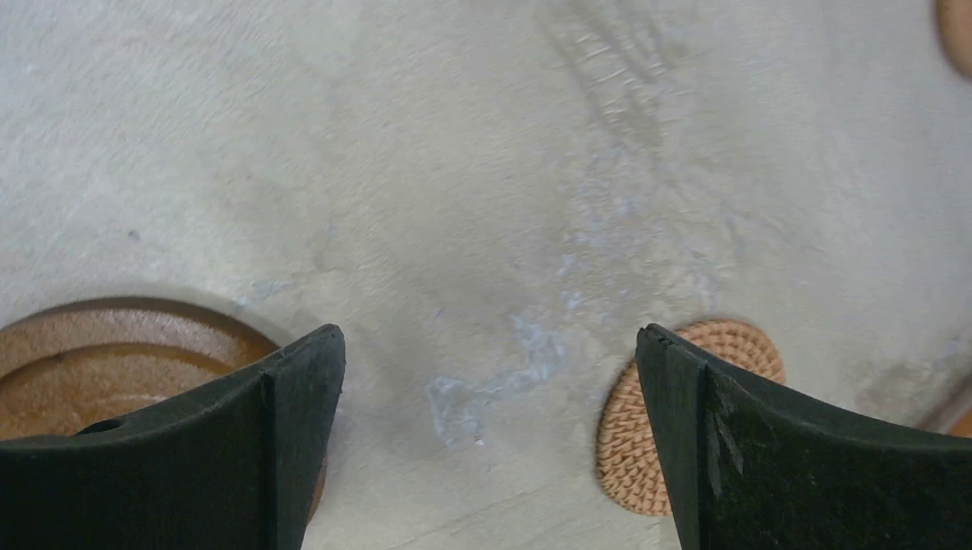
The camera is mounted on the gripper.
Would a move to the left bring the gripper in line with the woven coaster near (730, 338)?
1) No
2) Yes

1

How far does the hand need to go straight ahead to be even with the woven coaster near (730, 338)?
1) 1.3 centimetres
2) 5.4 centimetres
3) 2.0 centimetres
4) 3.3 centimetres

4

